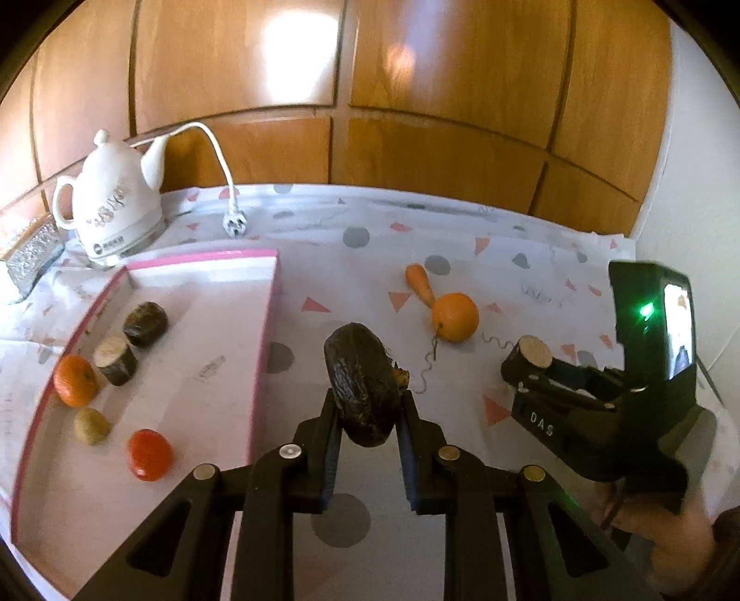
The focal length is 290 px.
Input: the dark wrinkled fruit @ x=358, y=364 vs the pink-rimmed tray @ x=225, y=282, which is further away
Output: The more distant is the pink-rimmed tray.
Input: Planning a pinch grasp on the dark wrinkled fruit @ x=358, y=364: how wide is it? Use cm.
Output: Maybe 2.2 centimetres.
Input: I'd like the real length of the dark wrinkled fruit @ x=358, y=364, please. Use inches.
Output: Estimated 1.8 inches.
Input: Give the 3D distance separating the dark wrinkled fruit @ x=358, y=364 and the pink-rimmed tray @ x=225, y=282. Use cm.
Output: Around 20.9 centimetres, point to point.
